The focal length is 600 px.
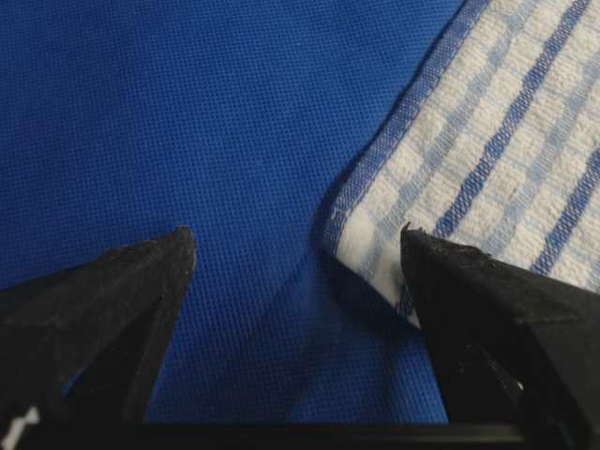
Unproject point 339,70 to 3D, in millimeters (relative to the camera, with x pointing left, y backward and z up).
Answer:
(-15, -177, 45)

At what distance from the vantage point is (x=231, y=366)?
0.16 m

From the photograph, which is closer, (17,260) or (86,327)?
(86,327)

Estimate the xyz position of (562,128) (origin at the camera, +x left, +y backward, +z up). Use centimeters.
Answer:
(-7.5, -16.5, 2.6)

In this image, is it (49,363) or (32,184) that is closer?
(49,363)

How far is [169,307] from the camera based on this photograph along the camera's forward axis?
14.6 cm

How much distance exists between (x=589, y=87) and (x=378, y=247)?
2.91 inches

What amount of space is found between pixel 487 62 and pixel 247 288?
95mm

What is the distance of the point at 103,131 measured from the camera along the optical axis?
0.560 ft

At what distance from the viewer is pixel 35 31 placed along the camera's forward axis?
17.7 cm

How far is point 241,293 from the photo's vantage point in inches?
6.41

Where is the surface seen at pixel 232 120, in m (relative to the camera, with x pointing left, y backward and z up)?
(0.016, -0.172, 0.029)

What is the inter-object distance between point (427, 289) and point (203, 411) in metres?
0.07

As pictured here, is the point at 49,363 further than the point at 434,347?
No

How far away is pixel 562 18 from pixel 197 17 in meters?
0.11

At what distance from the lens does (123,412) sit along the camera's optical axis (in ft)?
0.40

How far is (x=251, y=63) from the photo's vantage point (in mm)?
175

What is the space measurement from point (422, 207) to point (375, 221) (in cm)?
1.3

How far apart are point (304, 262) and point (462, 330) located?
0.05 metres

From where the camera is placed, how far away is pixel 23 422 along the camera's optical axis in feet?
0.28

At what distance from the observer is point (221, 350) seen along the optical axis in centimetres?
16.3
